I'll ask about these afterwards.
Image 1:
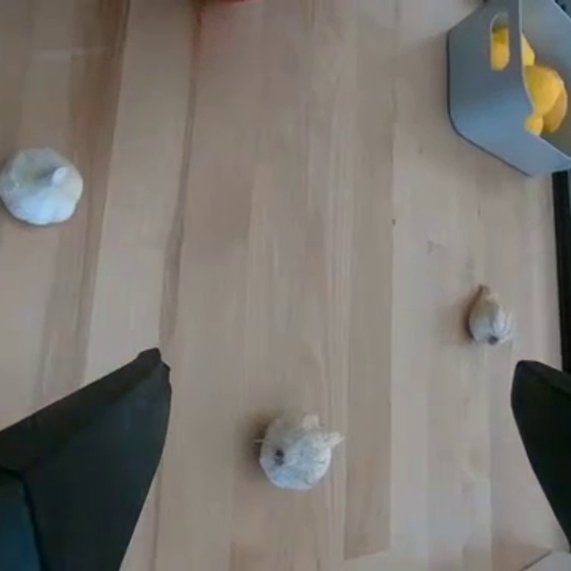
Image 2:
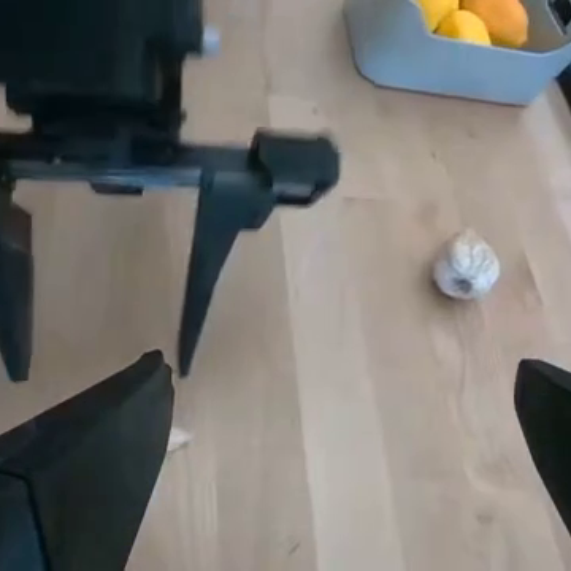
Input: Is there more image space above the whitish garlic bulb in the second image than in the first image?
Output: no
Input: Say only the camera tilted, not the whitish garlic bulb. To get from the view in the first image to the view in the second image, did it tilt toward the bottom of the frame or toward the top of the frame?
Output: toward the bottom of the frame
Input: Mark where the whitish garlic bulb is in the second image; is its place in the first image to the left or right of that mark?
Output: left
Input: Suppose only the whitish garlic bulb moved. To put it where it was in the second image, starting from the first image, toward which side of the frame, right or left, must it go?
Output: right
